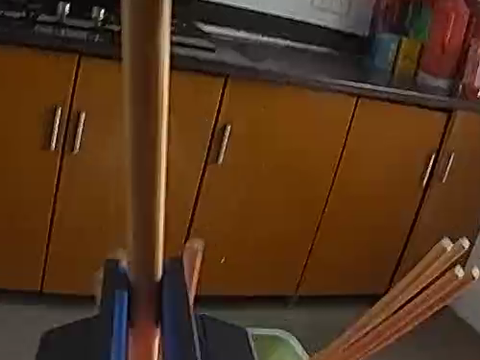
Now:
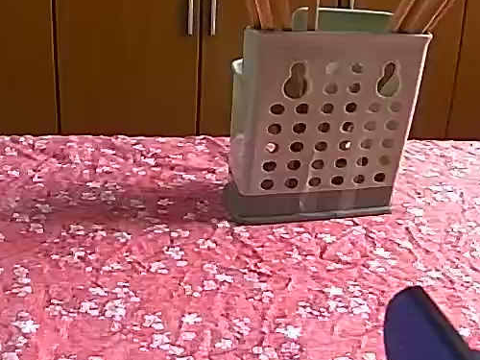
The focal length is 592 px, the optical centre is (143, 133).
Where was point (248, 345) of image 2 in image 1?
out of view
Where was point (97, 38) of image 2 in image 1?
out of view
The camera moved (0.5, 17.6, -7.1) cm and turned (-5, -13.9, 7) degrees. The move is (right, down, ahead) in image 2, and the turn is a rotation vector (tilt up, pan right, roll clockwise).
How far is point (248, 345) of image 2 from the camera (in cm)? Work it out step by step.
In image 1: out of view, so can't triangulate
Depth by eye ≈ 30.5 cm
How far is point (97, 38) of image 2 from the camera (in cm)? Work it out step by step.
In image 1: out of view, so can't triangulate
Depth by eye ≈ 152.5 cm
